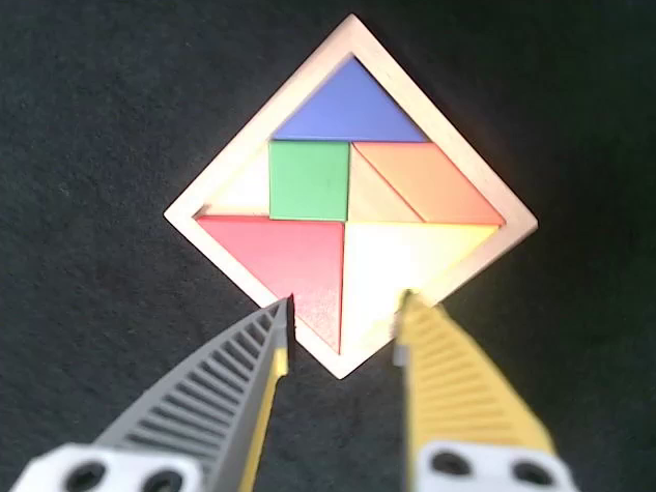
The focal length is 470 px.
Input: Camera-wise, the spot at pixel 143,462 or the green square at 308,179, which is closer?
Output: Looks like the spot at pixel 143,462.
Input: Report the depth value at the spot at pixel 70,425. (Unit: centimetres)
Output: 26.9 cm.
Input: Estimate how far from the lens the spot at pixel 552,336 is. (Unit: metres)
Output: The camera is 0.233 m from the spot at pixel 552,336.
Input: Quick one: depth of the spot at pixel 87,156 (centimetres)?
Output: The spot at pixel 87,156 sits about 21.4 cm away.
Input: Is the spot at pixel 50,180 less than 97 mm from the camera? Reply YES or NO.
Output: NO.
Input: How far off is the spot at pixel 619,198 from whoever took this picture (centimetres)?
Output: About 20.8 cm.
